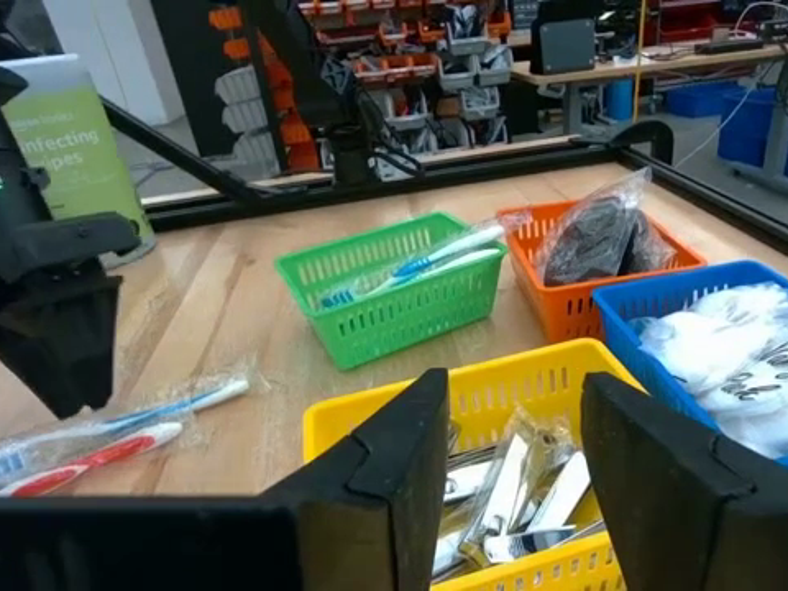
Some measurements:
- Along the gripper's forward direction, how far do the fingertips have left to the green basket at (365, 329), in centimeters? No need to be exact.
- The forward distance from the fingertips along the approach axis to the green basket at (365, 329) is 25 cm.
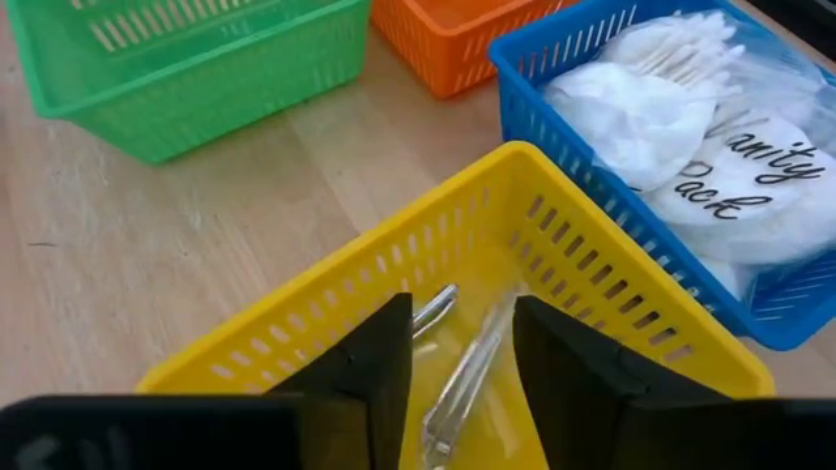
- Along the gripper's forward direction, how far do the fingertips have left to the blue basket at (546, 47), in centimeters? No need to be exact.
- The forward distance from the fingertips along the approach axis to the blue basket at (546, 47) is 11 cm.
